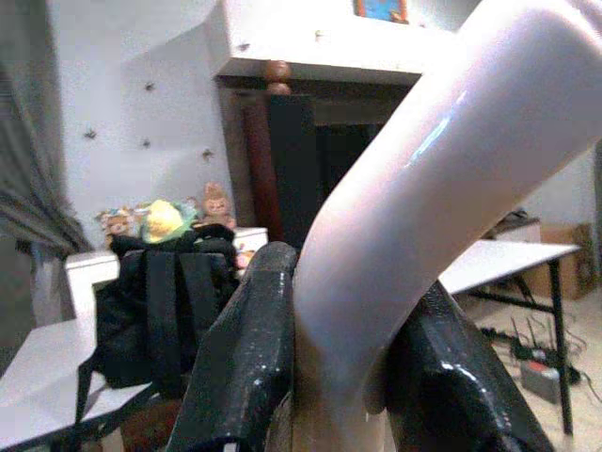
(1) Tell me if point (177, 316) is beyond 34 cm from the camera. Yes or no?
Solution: yes
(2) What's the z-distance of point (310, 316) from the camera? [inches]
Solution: 2.5 in, roughly.
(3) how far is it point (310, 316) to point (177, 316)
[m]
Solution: Estimated: 0.606 m.
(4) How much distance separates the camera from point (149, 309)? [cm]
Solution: Close to 59.9 cm.
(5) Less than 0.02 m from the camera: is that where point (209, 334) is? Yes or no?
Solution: no
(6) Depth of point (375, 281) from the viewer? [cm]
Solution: Estimated at 6.0 cm.
